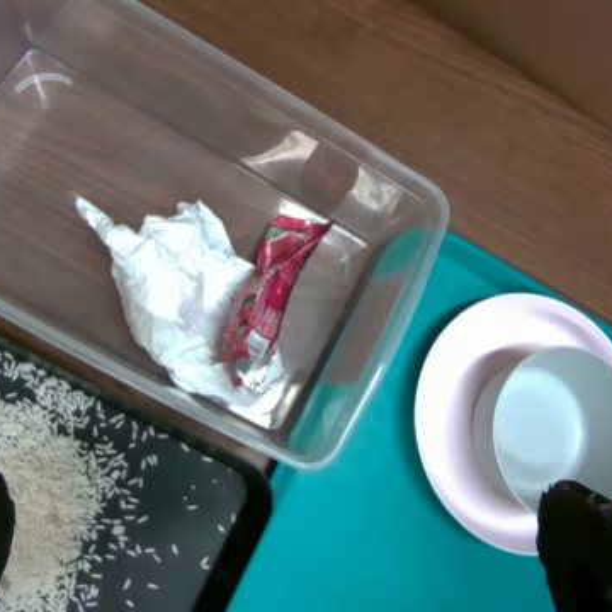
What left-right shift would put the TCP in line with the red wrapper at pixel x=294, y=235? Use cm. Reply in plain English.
With respect to the gripper tips, the lateral displacement of the red wrapper at pixel x=294, y=235 is 1.0 cm right.
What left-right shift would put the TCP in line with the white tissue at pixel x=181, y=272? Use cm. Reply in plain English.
With respect to the gripper tips, the lateral displacement of the white tissue at pixel x=181, y=272 is 6.2 cm left.
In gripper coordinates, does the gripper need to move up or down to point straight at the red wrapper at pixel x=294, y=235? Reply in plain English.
In the end effector's frame, the vertical direction toward the red wrapper at pixel x=294, y=235 is down.
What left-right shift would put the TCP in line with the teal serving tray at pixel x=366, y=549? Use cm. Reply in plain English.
With respect to the gripper tips, the lateral displacement of the teal serving tray at pixel x=366, y=549 is 6.0 cm right.
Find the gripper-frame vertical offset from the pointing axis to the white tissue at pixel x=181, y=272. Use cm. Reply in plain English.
For the arm to point straight at the white tissue at pixel x=181, y=272, its up/down shift in the end effector's frame is 6.0 cm down.
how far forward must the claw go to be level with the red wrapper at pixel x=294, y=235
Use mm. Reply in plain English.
Measured along the approach axis, the fingertips are short of the red wrapper at pixel x=294, y=235 by 304 mm.
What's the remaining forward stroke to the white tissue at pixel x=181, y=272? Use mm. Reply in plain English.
For the fingertips to be even with the white tissue at pixel x=181, y=272, the arm must advance 250 mm.
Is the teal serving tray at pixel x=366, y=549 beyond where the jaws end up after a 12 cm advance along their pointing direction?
yes
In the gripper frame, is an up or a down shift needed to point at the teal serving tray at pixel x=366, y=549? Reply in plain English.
In the gripper's own frame, the vertical direction toward the teal serving tray at pixel x=366, y=549 is down.
